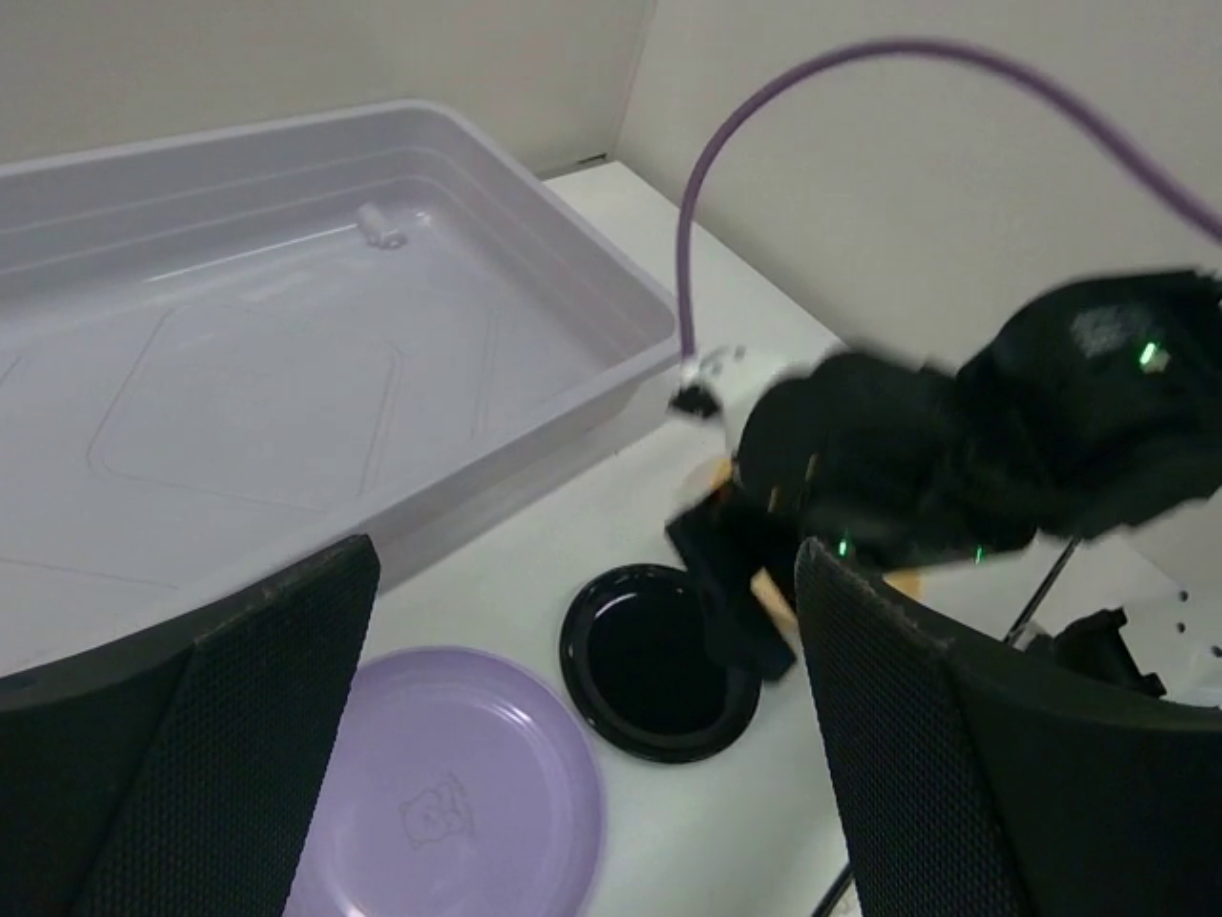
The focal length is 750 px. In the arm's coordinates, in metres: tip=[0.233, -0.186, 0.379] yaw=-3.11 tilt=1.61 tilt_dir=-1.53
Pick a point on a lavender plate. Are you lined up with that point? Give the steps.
Lavender plate: at (449, 803)
Spot straight below the gripper: (433, 913)
Error right in the picture: about 0.000 m
Error up in the picture: about 0.058 m
Picture right, in the arm's axes = (cos(yaw), sin(yaw)) = (cos(-3.11), sin(-3.11)) = (-1.000, -0.032)
Picture up, in the arm's axes = (-sin(yaw), cos(yaw)) = (0.032, -1.000)
Move = error right * picture right + error up * picture up = 0.000 * (-1.000, -0.032) + 0.058 * (0.032, -1.000) = (0.002, -0.058) m
Target = tip + move = (0.233, -0.186) + (0.002, -0.058) = (0.235, -0.244) m
Length of the move = sqrt(0.002^2 + (-0.058)^2) = 0.058 m
Lined up (within 0.02 m)? 0.058 >= 0.02, so no
